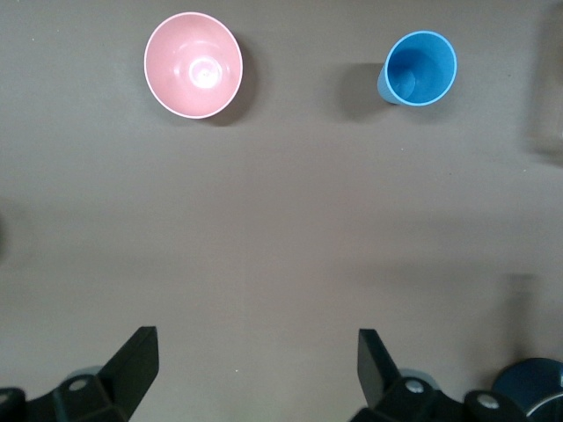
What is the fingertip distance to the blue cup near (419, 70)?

About 44.9 centimeters.

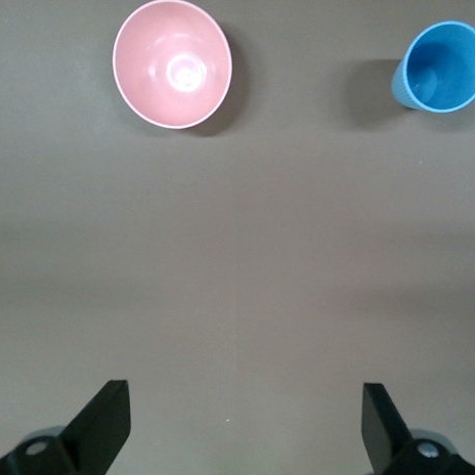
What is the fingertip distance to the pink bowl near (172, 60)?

About 44.9 centimeters.

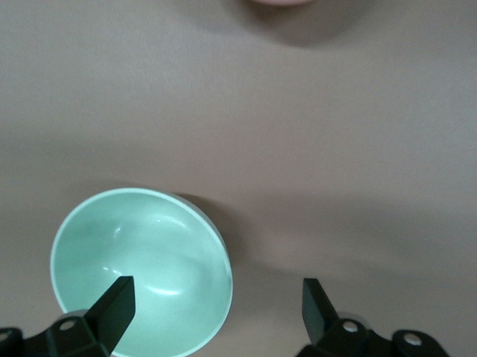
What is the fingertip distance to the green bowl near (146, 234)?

About 11.2 centimeters.

